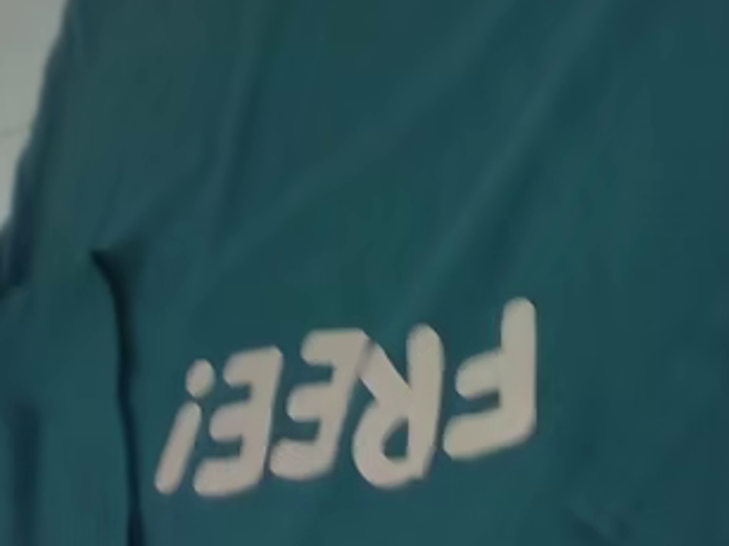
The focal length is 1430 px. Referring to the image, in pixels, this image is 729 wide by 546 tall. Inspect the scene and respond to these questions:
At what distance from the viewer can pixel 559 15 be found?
47.9 centimetres

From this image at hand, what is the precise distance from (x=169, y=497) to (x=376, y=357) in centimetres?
10.3

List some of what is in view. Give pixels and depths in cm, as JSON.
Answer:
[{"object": "shirt", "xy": [585, 115], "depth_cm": 45.0}]

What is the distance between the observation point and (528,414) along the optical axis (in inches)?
16.60

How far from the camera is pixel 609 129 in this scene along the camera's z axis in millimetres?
441

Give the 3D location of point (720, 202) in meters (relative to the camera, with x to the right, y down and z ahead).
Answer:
(0.099, -0.020, 0.402)

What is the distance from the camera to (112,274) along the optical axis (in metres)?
0.61

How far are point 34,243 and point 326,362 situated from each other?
0.23 m

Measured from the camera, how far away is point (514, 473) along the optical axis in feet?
1.37

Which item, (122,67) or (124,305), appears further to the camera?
(122,67)

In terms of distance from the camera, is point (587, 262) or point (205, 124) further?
point (205, 124)

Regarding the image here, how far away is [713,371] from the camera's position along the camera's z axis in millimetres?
382

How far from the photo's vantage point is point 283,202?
54.6 centimetres

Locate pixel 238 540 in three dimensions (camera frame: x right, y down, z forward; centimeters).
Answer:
(-4.3, 9.1, 49.0)

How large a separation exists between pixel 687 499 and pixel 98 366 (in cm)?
28.8

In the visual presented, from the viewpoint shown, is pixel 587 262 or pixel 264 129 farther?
pixel 264 129

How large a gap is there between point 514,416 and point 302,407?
0.10 metres

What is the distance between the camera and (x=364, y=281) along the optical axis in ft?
1.63
